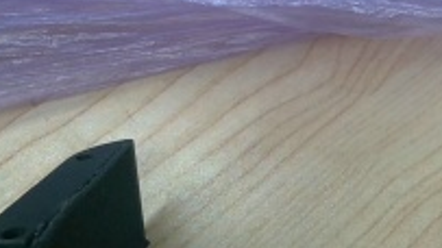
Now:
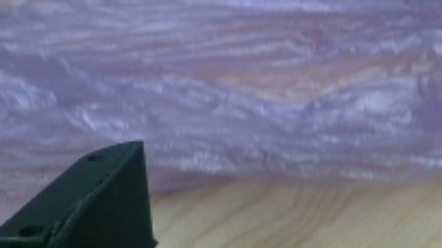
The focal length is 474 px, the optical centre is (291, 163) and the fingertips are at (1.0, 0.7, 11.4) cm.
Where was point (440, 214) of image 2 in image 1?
out of view
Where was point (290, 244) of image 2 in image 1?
[331, 115]
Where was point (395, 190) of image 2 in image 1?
out of view
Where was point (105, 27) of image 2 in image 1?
out of view
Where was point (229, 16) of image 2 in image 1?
out of view
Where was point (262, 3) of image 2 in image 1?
out of view
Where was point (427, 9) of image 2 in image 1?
out of view
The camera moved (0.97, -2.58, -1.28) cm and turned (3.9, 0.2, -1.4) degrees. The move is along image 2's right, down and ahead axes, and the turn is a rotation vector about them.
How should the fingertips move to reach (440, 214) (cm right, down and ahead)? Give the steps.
In image 1: out of view, so can't triangulate
Estimated depth ~ 13.5 cm
Right of the camera = (x - centre x) * depth / focal length = (440 - 291) * 13.5 / 474 = 4.2 cm
Down from the camera = (y - centre y) * depth / focal length = (214 - 163) * 13.5 / 474 = 1.5 cm
From the fingertips = (right, down, depth) - fingertips = (4.2, 1.5, 13.5) - (1.0, 0.7, 11.4) = (3.2, 0.8, 2.1) cm
Is that point where the fingertips would close? no
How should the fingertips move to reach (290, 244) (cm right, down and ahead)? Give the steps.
In image 1: (331, 115)
Lens distortion: small
Without the rotation = (331, 115) rotated by (-3.9, -0.2, 1.4) degrees = (330, 148)
Disparity in y = 148 - 244 = -96 px
Pixels from centre = 148 - 163 = -15 px
Depth = (focal length * move down - pixels from centre * move ahead) / disparity = (474 * (-2.58) - (-15) * (-1.28)) / (-96) = (-1222.92 - 19.2) / (-96) = -1242.12 / (-96) = 12.9 cm
Right of the camera = (x - centre x) * depth / focal length = (290 - 291) * 12.9 / 474 = 0.0 cm
Down from the camera = (y - centre y) * depth / focal length = (244 - 163) * 12.9 / 474 = 2.2 cm
From the fingertips = (right, down, depth) - fingertips = (0.0, 2.2, 12.9) - (1.0, 0.7, 11.4) = (-1.0, 1.5, 1.5) cm
Is that point where the fingertips would close? no
